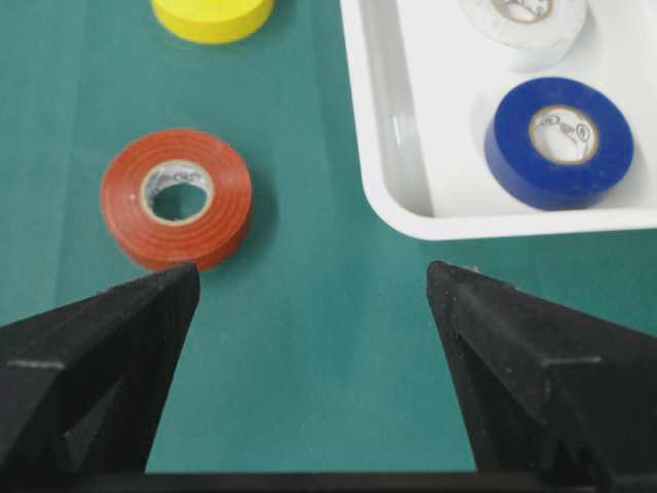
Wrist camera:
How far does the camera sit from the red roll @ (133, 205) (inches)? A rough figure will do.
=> 13in
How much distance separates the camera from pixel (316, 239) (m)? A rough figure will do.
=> 0.34m
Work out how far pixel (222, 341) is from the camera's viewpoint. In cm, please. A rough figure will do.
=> 31cm
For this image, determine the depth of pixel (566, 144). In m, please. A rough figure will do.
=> 0.36m
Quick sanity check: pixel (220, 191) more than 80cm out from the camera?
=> no
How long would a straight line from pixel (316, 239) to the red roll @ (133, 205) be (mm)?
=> 91mm
